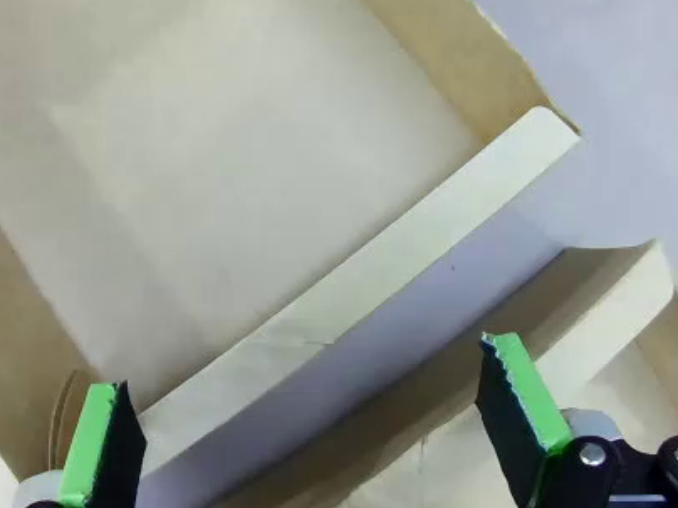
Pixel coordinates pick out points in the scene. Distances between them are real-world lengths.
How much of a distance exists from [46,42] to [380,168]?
6.17 inches

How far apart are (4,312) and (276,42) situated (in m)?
0.152

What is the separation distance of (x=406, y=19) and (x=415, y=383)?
0.434ft

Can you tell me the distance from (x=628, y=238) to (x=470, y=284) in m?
0.072

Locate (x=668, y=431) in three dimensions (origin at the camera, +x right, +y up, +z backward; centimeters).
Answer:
(14.6, -7.9, -23.4)

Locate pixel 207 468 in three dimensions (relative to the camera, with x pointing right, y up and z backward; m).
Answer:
(-0.052, -0.089, -0.235)

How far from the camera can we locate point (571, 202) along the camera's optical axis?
236 mm

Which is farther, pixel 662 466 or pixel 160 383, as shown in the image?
pixel 160 383

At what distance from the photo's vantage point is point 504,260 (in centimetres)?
23.6

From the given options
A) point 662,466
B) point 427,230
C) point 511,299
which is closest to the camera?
point 662,466

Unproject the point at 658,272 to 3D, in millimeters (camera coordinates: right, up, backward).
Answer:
(86, -6, -149)

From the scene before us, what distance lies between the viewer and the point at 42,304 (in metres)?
0.234

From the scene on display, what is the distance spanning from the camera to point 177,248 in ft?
0.776

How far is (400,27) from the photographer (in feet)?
0.726

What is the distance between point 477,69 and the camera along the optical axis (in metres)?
0.184

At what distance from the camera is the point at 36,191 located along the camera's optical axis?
0.237 metres

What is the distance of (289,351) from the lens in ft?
0.483

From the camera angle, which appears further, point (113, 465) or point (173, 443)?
point (173, 443)

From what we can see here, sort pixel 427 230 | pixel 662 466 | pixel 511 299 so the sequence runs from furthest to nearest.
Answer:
pixel 511 299, pixel 427 230, pixel 662 466

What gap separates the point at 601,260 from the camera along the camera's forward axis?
0.182 meters

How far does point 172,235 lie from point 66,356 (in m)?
0.066

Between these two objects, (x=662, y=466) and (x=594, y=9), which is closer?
(x=662, y=466)

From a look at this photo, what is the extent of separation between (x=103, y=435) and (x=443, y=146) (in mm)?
171
